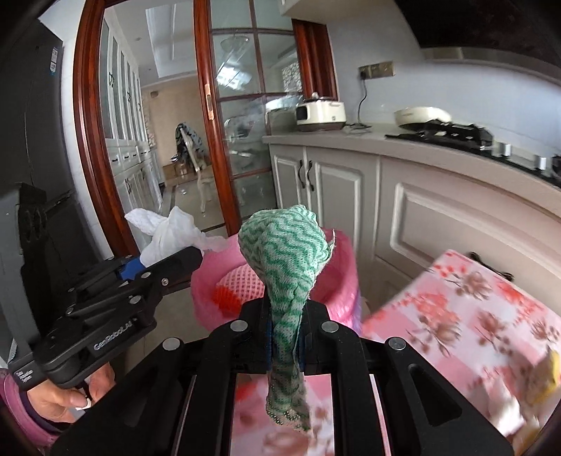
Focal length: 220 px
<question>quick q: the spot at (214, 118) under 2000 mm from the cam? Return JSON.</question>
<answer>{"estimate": true}</answer>
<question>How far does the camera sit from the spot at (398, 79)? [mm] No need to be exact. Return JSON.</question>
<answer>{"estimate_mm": 793}</answer>
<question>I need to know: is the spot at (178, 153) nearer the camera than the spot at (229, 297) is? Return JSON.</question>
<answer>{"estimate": false}</answer>
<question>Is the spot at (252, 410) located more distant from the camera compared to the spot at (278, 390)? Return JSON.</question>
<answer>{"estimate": true}</answer>
